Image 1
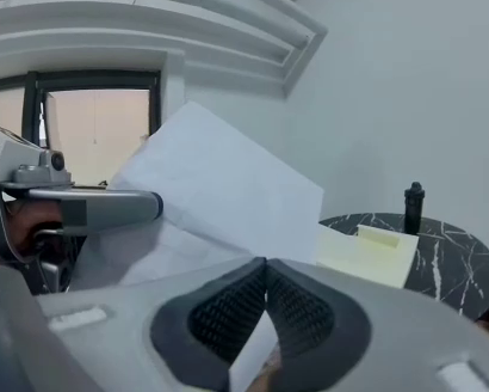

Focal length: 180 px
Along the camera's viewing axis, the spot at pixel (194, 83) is 1074 mm out.
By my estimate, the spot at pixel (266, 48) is 1247 mm from the camera.
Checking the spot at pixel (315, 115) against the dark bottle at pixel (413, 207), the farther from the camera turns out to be the spot at pixel (315, 115).
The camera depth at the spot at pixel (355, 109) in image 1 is 1001 mm.
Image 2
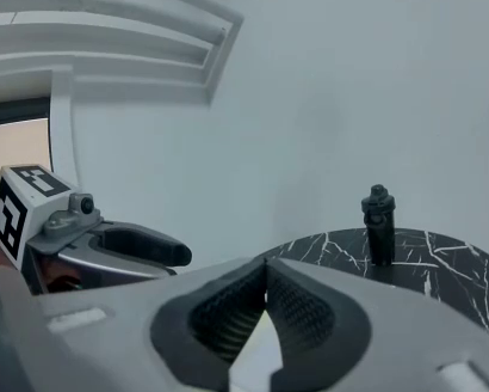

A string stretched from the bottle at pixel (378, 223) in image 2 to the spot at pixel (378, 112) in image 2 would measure 518 mm.
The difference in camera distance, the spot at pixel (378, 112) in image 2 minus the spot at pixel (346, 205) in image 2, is -224 mm.
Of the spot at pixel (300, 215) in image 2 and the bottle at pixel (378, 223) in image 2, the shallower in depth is the bottle at pixel (378, 223) in image 2.
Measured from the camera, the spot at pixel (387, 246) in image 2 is 404 mm away.
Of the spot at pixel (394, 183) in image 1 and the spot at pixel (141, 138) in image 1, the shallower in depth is the spot at pixel (394, 183) in image 1.
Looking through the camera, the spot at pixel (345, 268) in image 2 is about 481 mm away.
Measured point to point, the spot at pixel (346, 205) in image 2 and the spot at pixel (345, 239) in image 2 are 250 mm apart.
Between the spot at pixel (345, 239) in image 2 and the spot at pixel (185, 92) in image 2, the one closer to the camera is the spot at pixel (345, 239) in image 2.
